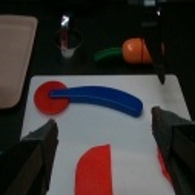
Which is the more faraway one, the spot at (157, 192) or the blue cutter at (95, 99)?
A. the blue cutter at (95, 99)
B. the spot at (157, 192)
A
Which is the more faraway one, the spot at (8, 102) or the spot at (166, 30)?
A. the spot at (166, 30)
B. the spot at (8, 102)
A
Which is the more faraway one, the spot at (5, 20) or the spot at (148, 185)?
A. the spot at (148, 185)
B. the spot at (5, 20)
B
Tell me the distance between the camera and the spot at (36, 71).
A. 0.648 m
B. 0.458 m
B
